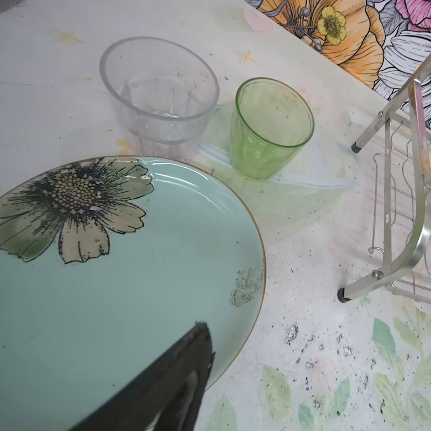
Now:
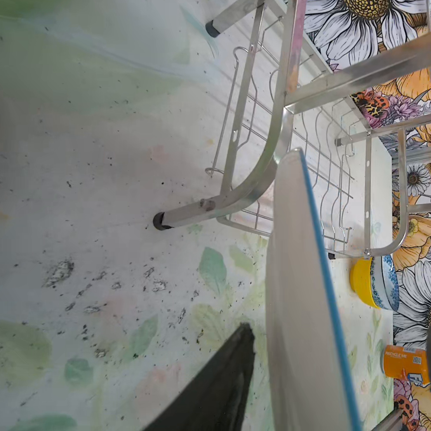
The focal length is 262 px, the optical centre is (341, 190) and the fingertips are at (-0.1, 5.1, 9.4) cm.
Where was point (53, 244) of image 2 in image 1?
[287, 312]
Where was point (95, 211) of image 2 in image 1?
[305, 288]
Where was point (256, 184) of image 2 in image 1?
[412, 255]
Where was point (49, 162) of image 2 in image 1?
[283, 257]
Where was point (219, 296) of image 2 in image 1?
[392, 367]
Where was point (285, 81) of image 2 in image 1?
[421, 168]
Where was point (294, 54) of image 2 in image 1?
[422, 147]
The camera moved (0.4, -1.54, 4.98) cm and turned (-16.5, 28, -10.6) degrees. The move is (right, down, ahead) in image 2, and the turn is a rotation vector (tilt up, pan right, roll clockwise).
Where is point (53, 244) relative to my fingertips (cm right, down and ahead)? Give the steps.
In image 1: (287, 312)
Lens distortion: small
Without the rotation = (287, 312) rotated by (16.5, -28, 10.6) degrees = (117, 222)
Shift in x = 117 - 53 = 64 px
Pixels from centre = 117 - 341 = -224 px
Depth = (focal length * move right - pixels from centre * move ahead) / shift = (262 * 0.4 - (-224) * 4.98) / 64 = (104.8 - (-1115.52)) / 64 = 1220.32 / 64 = 19.1 cm
Right of the camera ~ -21.1 cm
Down from the camera ~ 3.7 cm
Offset = (right, down, depth) - fingertips = (-21.1, 3.7, 19.1) - (-0.1, 5.1, 9.4) = (-21.0, -1.4, 9.7) cm
Between the fingers? no
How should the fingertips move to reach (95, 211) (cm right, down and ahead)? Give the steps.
In image 1: (305, 288)
Lens distortion: small
Without the rotation = (305, 288) rotated by (16.5, -28, 10.6) degrees = (145, 197)
Shift in x = 145 - 95 = 50 px
Pixels from centre = 145 - 341 = -196 px
Depth = (focal length * move right - pixels from centre * move ahead) / shift = (262 * 0.4 - (-196) * 4.98) / 50 = (104.8 - (-976.08)) / 50 = 1080.88 / 50 = 21.6 cm
Right of the camera = (x - centre x) * depth / focal length = (95 - 341) * 21.6 / 262 = -20.3 cm
Down from the camera = (y - centre y) * depth / focal length = (211 - 190) * 21.6 / 262 = 1.7 cm
Offset = (right, down, depth) - fingertips = (-20.3, 1.7, 21.6) - (-0.1, 5.1, 9.4) = (-20.2, -3.4, 12.2) cm
Between the fingers? no
